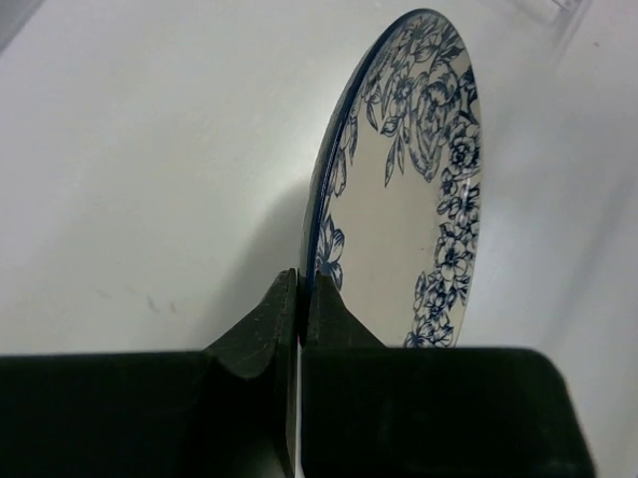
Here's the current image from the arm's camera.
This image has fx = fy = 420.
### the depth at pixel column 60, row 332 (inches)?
13.4

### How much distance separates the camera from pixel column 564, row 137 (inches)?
16.6

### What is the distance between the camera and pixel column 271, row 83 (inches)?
15.0

